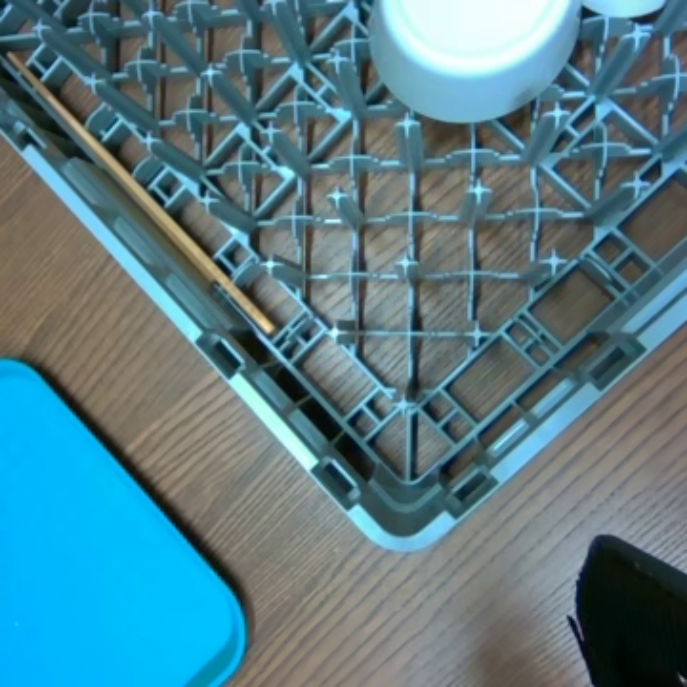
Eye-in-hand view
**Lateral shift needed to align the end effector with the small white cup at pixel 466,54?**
right by 9.3cm

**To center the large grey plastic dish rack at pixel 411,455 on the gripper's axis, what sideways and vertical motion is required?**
right by 8.2cm, then down by 16.2cm

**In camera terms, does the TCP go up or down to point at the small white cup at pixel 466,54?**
up

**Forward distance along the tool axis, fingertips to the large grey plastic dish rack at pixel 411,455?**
26.2cm

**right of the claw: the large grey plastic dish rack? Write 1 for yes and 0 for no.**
1

